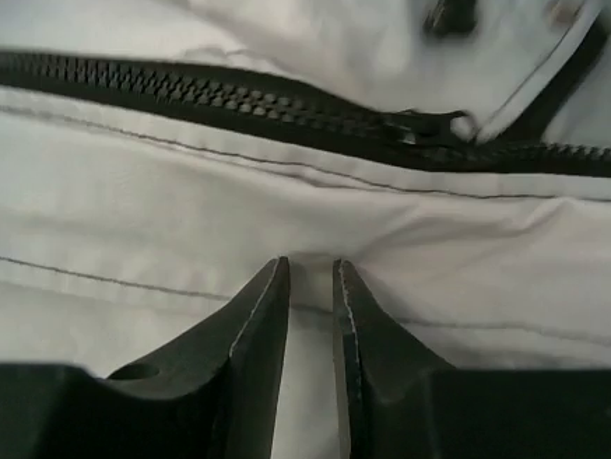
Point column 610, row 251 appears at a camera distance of 17.0 cm.
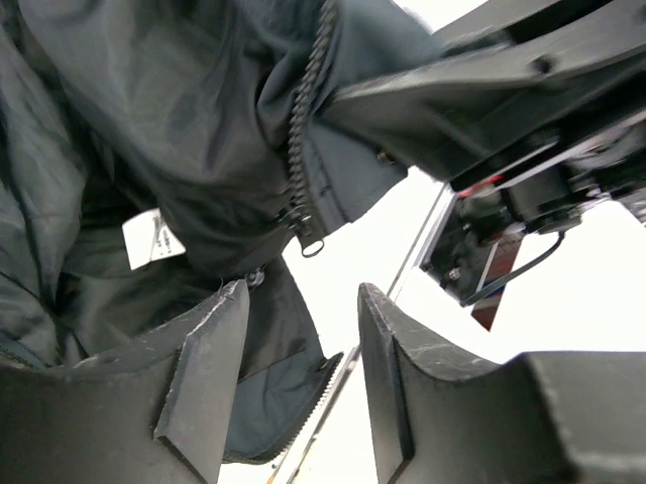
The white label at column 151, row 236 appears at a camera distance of 27.6 cm.
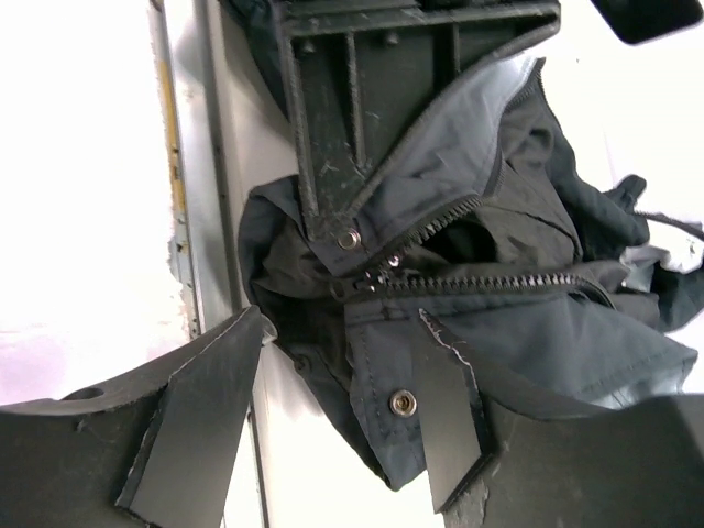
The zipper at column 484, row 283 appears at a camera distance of 18.9 cm.
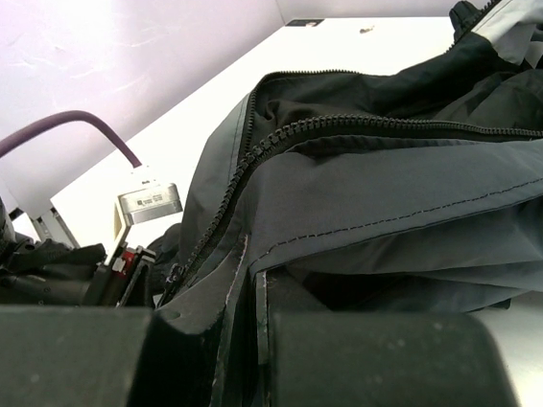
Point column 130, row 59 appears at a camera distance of 76.5 cm.
